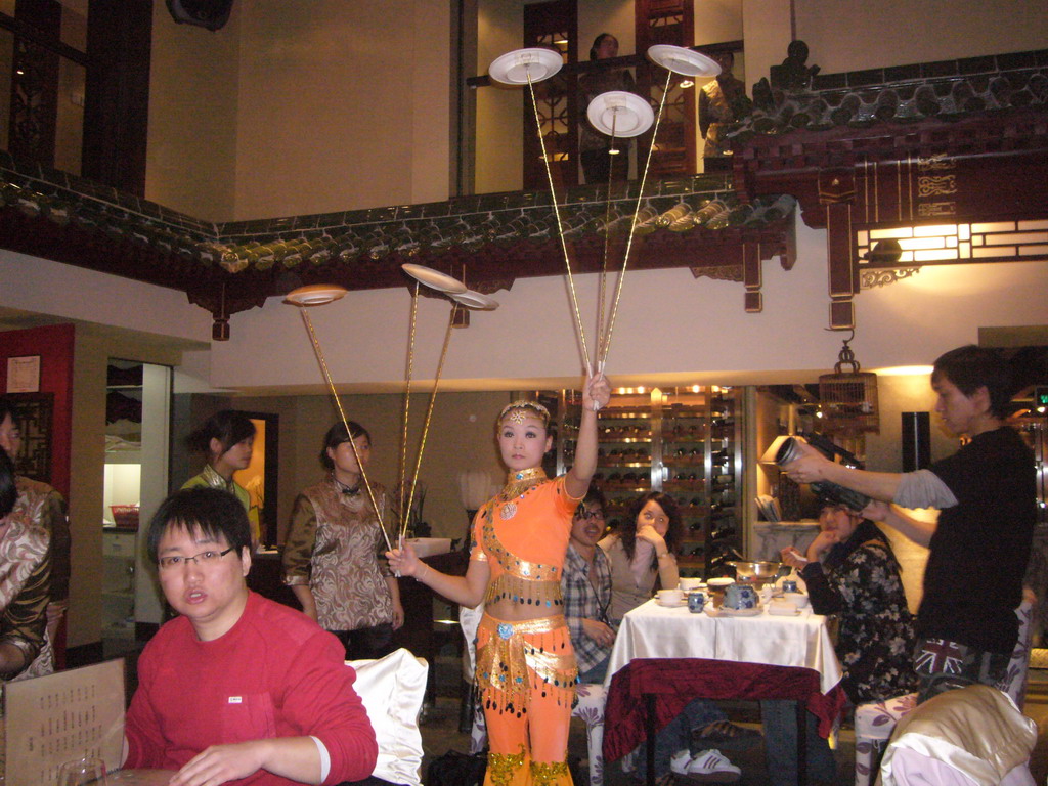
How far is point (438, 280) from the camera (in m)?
2.500
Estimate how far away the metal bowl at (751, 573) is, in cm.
393.2
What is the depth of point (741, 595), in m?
3.521
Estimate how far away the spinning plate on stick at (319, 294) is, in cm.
302.5
